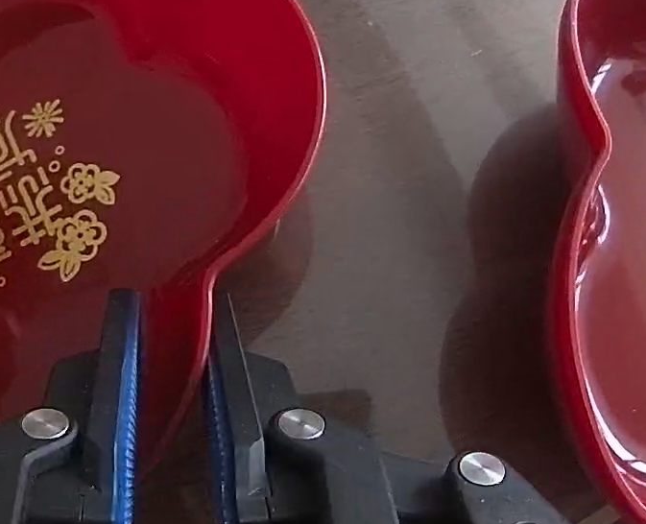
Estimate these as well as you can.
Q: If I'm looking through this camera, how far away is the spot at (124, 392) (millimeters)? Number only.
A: 87
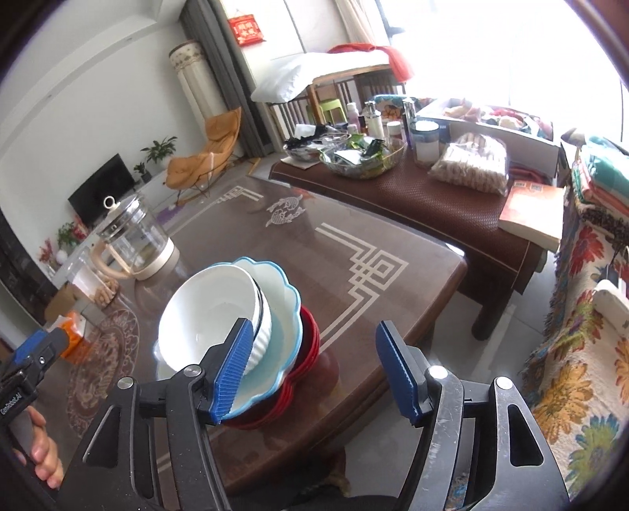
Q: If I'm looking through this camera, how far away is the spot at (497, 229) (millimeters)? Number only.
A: 370
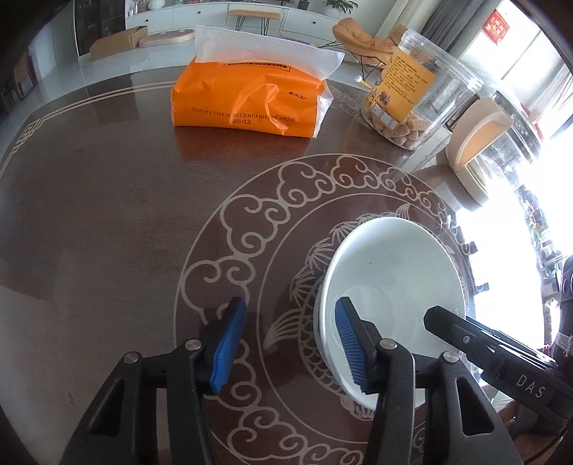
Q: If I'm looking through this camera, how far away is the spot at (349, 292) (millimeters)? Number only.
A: 145
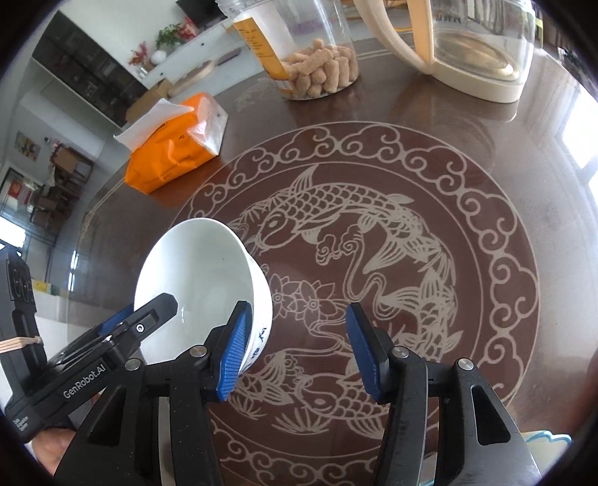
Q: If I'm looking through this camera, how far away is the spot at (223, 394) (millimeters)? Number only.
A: 63
